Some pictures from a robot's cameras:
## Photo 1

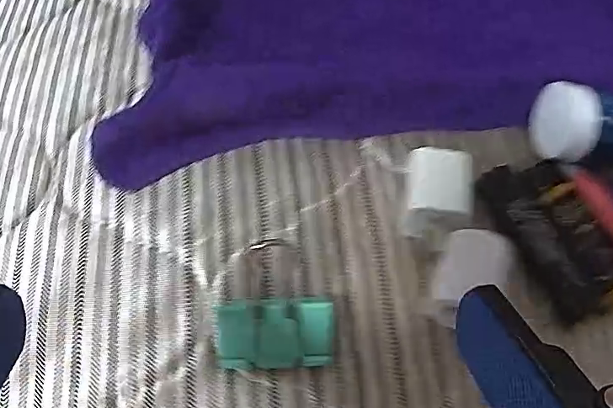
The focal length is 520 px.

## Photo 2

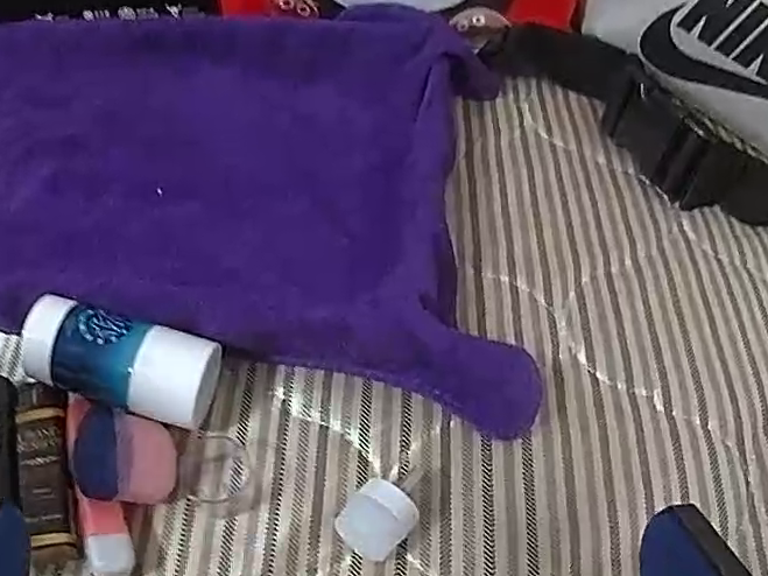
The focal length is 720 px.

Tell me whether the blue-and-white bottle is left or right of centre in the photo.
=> Left.
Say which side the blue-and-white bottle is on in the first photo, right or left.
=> Right.
